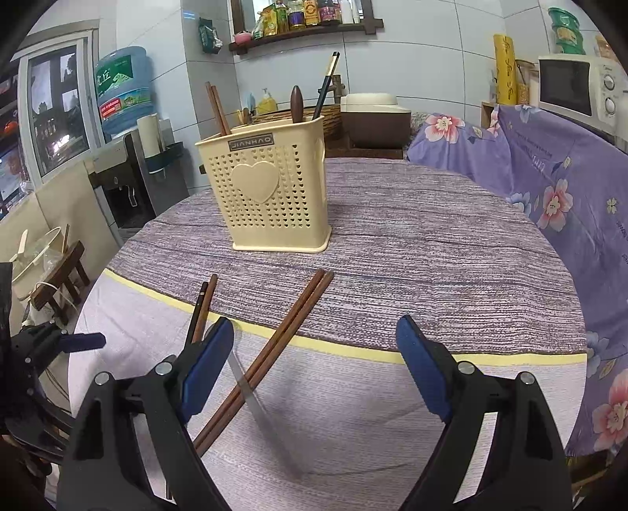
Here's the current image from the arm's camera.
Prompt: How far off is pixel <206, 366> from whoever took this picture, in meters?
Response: 0.079

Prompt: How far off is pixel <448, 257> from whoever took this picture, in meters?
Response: 0.254

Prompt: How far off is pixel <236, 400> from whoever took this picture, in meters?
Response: 0.153

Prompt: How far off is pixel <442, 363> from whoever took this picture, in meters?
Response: 0.073

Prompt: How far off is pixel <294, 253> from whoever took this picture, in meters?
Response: 0.299

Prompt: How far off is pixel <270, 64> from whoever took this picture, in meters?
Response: 0.941

